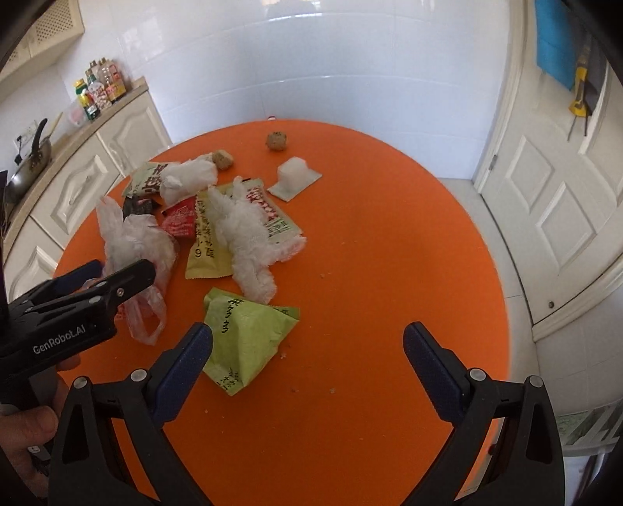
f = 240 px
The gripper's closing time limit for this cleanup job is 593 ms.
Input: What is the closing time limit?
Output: 593 ms
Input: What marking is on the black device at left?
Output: White text reading "GenRobot.AI"
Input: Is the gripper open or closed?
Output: The gripper in the foreground is open.
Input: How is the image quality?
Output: The scene is well lit and fairly clear, with wide-angle distortion.
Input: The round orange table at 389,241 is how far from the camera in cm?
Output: 17.1
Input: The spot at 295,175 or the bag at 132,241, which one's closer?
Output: bag
